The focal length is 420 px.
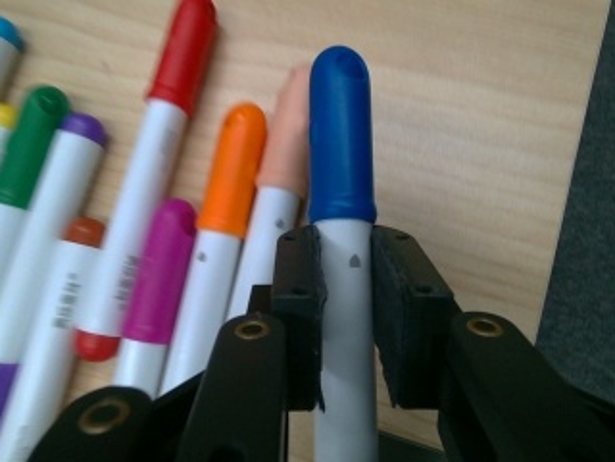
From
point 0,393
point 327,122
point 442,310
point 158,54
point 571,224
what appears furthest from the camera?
point 571,224

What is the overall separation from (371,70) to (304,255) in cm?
10.1

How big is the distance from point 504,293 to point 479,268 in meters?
0.011

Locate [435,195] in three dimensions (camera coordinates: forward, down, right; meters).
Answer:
(0.148, -0.013, 0.045)

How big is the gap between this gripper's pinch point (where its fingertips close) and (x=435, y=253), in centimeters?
4.7

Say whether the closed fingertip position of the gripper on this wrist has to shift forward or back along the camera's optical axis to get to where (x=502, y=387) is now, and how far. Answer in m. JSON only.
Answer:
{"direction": "back", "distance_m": 0.056}

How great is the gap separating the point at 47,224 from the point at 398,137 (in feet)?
0.421

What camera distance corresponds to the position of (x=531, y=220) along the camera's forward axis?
143 millimetres

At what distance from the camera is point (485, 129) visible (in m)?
0.150

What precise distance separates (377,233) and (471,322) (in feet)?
0.101

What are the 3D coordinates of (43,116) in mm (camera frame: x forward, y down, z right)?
(152, -42, -97)

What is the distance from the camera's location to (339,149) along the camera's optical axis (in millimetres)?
101

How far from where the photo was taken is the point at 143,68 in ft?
0.551

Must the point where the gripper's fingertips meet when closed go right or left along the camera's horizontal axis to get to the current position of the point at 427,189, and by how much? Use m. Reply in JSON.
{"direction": "right", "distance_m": 0.034}

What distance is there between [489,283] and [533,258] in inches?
0.68

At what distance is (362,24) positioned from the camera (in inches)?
6.43

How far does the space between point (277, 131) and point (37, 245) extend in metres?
0.091

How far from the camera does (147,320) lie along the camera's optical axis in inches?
5.26

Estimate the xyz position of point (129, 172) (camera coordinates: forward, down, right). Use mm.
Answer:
(145, -20, -62)

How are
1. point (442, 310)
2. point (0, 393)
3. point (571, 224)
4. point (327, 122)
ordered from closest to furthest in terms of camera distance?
point (442, 310), point (327, 122), point (0, 393), point (571, 224)

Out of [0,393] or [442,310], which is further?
[0,393]

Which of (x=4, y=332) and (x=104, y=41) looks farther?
(x=104, y=41)

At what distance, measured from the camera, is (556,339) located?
0.749 m

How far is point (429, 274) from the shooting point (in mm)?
78

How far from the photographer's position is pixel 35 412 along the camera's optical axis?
5.23 inches

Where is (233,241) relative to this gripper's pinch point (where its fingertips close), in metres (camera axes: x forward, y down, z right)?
(0.026, -0.003, -0.033)

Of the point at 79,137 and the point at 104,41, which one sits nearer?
the point at 79,137
